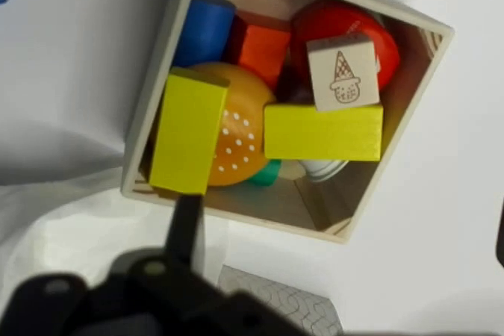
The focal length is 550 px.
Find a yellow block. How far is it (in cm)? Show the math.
Position in the image: (310, 134)
Opposite edges: (265, 131), (381, 133)
Size in the image = √((381 − 265)² + (133 − 131)²) = 116 px
Physical size ≈ 6.1 cm
Depth = focal length × physical size / size in the image = 550 × 6.1 / 116 = 28.9 cm
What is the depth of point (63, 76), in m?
0.313
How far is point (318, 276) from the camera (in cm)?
41.8
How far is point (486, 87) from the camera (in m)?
0.364
